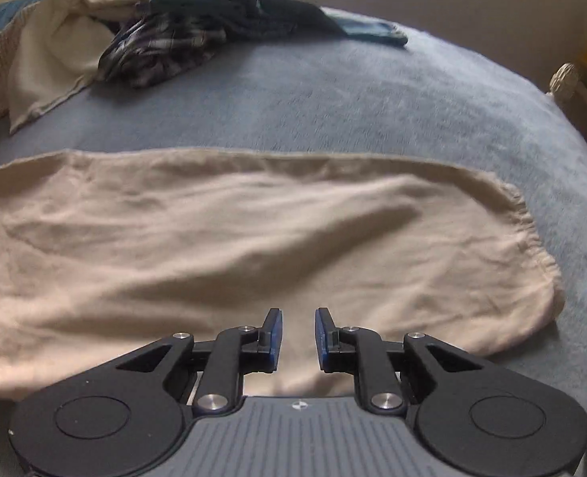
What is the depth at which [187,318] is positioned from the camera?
0.573 ft

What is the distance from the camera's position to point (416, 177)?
0.251 metres

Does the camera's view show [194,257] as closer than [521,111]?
Yes

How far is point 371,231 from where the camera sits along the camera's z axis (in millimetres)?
220

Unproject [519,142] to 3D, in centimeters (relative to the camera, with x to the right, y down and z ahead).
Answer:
(34.2, -14.9, 34.2)

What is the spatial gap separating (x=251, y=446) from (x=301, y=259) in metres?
0.158

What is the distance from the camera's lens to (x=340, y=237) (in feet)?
0.693

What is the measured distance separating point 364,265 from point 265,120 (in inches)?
7.48

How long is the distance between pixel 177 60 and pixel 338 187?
0.328 m

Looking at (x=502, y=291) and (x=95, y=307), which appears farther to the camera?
(x=502, y=291)

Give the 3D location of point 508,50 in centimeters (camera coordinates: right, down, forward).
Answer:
(100.4, -90.0, 92.2)

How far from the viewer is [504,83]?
1.562 feet

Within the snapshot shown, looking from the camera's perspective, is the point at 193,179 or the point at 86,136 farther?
the point at 86,136

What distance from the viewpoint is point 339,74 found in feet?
1.241

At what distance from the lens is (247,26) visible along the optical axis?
0.433 meters

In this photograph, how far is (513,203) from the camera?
240mm

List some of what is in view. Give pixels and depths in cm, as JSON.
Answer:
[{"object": "trouser legs", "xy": [243, 242], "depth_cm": 19.9}]

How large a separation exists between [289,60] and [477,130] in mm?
293
